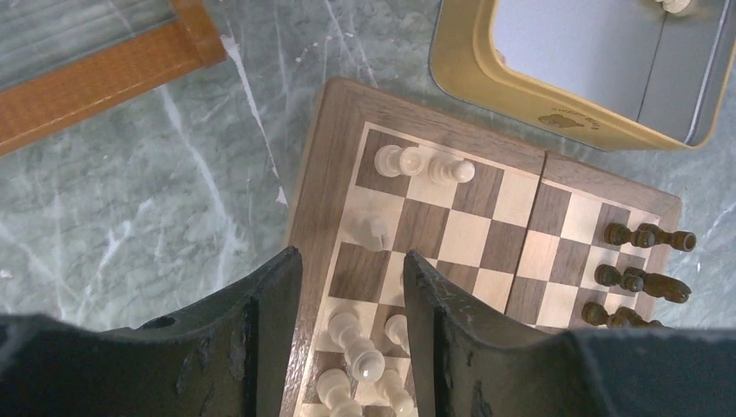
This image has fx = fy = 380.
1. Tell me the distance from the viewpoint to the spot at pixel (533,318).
25.0cm
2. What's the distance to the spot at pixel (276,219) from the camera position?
21.3cm
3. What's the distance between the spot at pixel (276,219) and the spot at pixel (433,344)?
14.7cm
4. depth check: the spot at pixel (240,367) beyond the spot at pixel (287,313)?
No
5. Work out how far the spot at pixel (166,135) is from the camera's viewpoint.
19.0cm
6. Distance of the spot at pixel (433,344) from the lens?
8.4cm
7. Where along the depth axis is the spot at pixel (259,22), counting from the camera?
19.7cm
